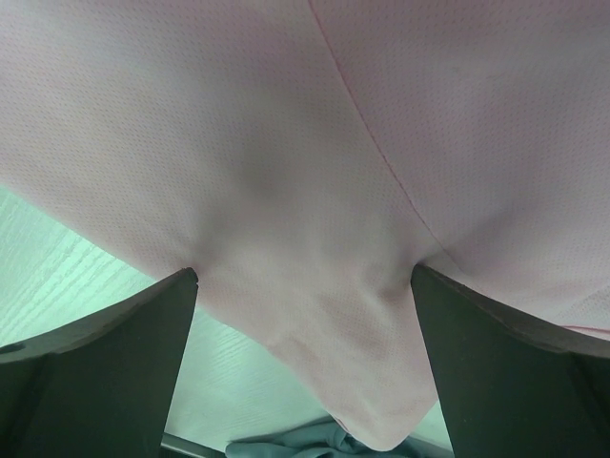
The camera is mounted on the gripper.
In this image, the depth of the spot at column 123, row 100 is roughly eleven centimetres.
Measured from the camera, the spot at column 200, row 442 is thirty-seven centimetres away.
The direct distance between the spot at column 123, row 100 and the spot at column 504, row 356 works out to twelve centimetres.
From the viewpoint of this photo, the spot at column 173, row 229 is fourteen centimetres away.
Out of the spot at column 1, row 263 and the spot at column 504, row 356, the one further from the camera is the spot at column 1, row 263.
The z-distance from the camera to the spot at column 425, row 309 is fourteen centimetres.
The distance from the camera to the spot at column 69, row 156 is twelve centimetres.
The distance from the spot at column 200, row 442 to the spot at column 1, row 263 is twenty-eight centimetres.
